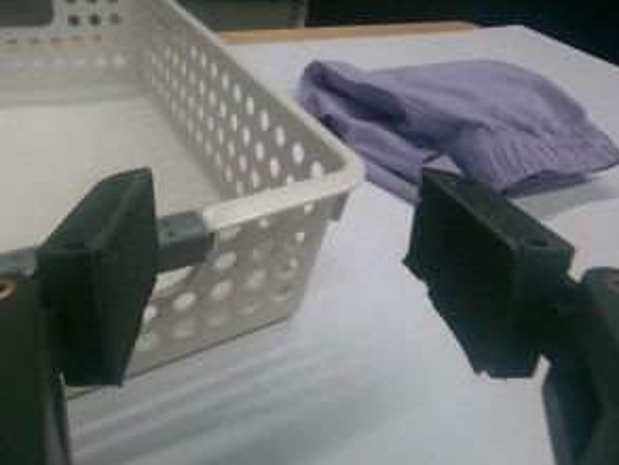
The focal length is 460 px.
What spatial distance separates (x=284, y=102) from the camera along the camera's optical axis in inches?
7.67

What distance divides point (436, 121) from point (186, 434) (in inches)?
10.22

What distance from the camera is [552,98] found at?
399mm

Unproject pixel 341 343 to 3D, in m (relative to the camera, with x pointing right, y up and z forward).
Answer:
(0.014, -0.050, 0.209)

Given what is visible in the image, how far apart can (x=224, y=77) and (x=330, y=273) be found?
0.380 feet

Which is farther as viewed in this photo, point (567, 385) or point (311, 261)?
point (311, 261)

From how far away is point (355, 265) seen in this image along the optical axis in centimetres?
24.9

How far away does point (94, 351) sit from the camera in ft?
0.243

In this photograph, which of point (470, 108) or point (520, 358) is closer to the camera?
point (520, 358)

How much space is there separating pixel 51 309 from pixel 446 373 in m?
0.179

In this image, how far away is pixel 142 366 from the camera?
173mm

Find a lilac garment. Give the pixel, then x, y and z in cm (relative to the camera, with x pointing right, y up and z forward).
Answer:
[457, 123], at (9.9, 7.4, 32.2)

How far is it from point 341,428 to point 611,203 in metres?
0.288

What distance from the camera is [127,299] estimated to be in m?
0.083

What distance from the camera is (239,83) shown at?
22.2cm

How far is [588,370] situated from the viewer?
70 mm

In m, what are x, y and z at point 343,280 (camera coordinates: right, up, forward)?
(0.017, -0.024, 0.238)

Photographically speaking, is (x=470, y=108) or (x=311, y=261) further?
(x=470, y=108)
